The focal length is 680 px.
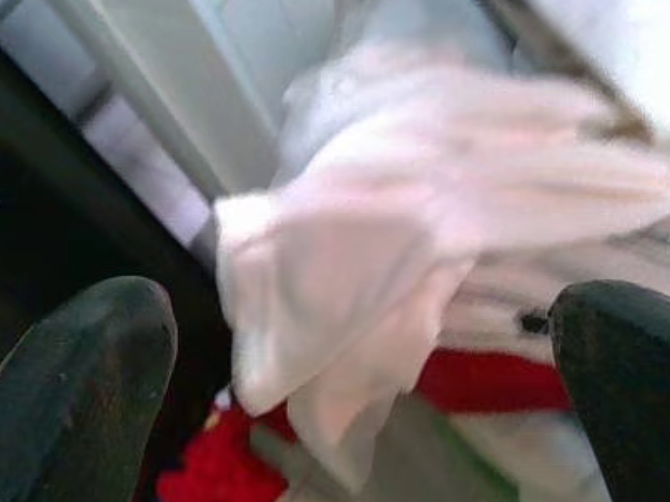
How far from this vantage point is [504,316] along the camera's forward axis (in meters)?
0.242

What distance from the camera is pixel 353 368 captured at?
231 millimetres

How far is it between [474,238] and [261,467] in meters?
0.733

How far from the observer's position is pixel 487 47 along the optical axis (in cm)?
30.0

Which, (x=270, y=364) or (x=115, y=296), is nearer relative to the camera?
(x=115, y=296)

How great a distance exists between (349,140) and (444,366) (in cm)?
8.6

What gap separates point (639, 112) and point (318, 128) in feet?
0.402

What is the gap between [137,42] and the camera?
59.0 centimetres

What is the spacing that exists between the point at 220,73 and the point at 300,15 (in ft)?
0.264

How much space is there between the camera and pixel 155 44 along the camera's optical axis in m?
0.577

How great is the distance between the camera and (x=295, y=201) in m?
0.229

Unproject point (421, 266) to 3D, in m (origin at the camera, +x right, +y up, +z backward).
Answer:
(0.029, -0.006, -0.232)

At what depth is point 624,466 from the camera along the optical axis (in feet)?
0.286

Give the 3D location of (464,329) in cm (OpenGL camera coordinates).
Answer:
(4.5, -2.8, -23.8)

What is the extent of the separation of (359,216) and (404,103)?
0.051 meters

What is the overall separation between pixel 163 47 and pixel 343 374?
43.1cm

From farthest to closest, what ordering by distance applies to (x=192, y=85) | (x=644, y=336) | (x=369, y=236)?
(x=192, y=85) → (x=369, y=236) → (x=644, y=336)

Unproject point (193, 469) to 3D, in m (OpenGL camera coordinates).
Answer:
(-0.185, -0.285, -0.875)

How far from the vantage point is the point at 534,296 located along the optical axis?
249mm

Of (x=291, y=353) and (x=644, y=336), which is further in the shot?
(x=291, y=353)

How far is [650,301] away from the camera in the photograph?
0.088 metres

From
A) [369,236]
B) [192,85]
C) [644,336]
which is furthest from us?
[192,85]
